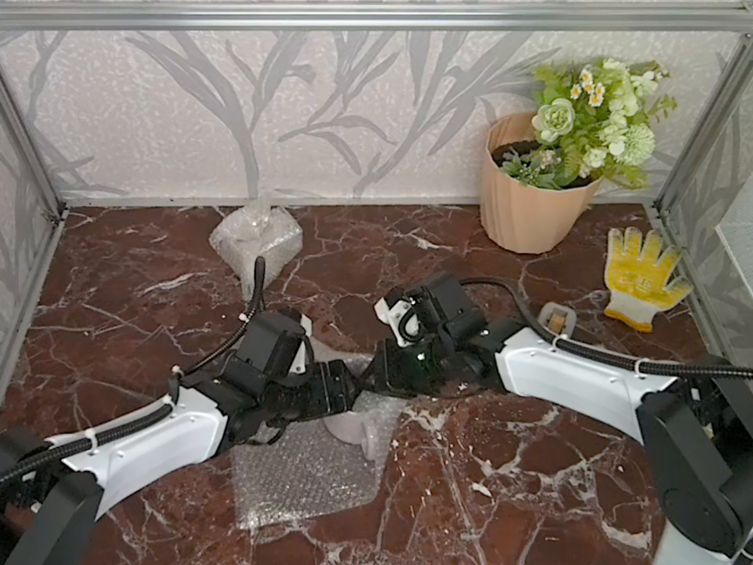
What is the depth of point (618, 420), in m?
0.552
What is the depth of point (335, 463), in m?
0.905
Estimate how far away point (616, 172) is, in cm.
101.7
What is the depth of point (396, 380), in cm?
80.6
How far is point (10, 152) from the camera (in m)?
1.126
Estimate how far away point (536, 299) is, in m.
1.098
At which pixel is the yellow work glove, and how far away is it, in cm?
(637, 278), 111.5 cm
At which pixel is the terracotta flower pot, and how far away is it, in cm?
(508, 203), 105.1 cm
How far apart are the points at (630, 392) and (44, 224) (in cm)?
110.1
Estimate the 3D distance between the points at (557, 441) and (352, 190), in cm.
58.9
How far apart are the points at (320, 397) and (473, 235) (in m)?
0.535
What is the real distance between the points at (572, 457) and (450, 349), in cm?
34.6
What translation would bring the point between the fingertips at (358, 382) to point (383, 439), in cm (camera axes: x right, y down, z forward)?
3.1, 6.5, -5.1
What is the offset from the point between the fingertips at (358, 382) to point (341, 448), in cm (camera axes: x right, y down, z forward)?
-2.3, 9.7, 1.8
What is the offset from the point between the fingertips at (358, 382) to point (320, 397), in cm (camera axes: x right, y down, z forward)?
-5.2, -0.4, -11.5
